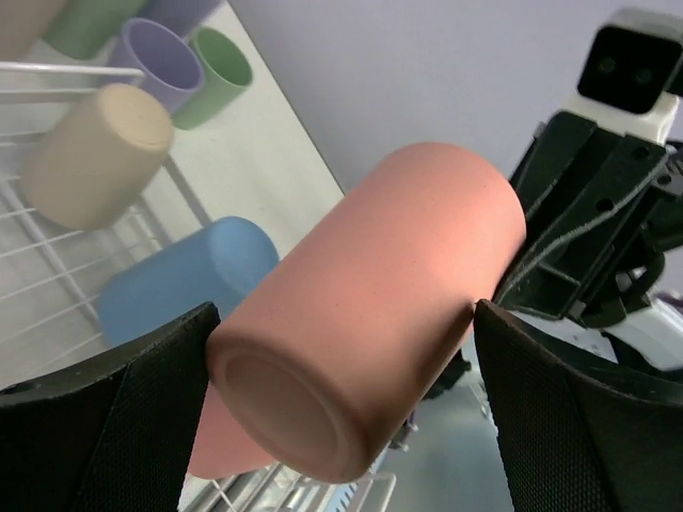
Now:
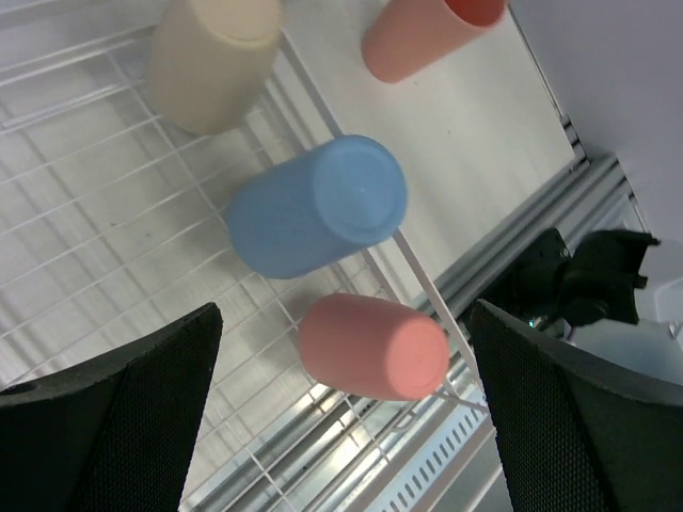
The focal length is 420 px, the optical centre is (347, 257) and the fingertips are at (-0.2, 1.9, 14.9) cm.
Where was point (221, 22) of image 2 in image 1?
[131, 128]
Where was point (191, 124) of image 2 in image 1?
[68, 218]
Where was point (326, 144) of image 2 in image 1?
[201, 231]
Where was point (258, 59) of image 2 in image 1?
[154, 159]
